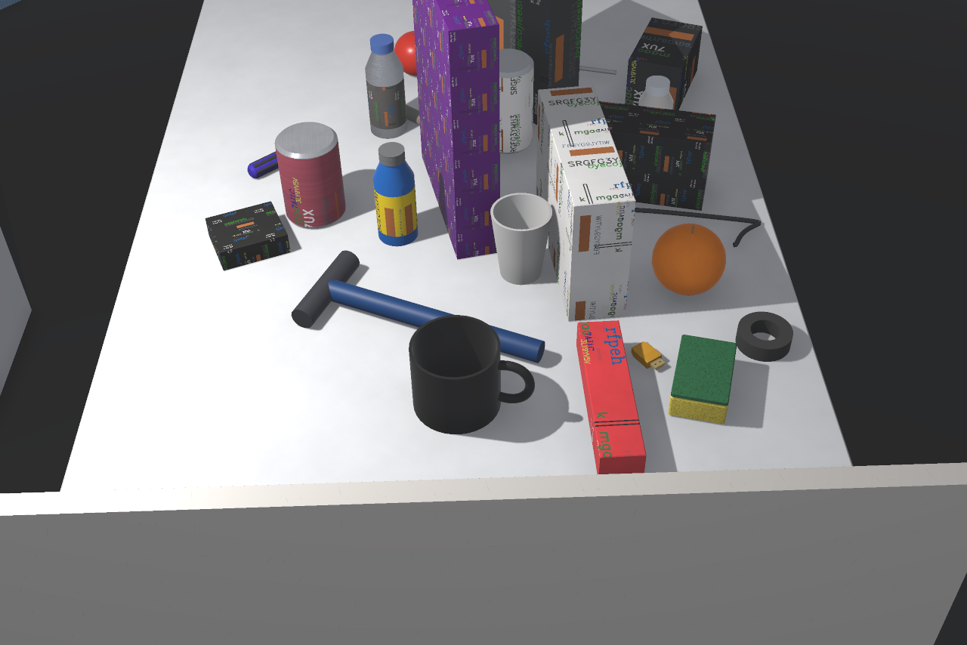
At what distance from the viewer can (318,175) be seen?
4.543ft

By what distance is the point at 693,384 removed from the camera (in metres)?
1.193

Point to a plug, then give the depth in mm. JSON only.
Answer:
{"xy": [647, 356], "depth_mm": 1257}

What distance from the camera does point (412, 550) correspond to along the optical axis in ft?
2.888

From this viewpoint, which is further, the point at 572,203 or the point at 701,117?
the point at 701,117

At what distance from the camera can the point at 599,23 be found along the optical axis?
70.50 inches

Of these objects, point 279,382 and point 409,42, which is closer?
point 279,382

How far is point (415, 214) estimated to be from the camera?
1.399 m

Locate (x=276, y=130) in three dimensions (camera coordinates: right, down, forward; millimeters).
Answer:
(-281, -260, 1595)

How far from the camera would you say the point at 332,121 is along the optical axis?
1608mm

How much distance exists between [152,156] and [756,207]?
2.135 metres

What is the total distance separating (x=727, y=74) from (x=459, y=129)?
2347 mm

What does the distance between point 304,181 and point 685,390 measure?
0.516 metres

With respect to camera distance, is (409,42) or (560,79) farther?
(409,42)

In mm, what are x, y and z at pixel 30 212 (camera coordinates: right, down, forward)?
(-1155, -280, 3006)

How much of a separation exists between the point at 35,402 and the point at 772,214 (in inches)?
70.58

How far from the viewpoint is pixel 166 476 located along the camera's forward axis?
3.806 ft

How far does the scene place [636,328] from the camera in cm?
130.3
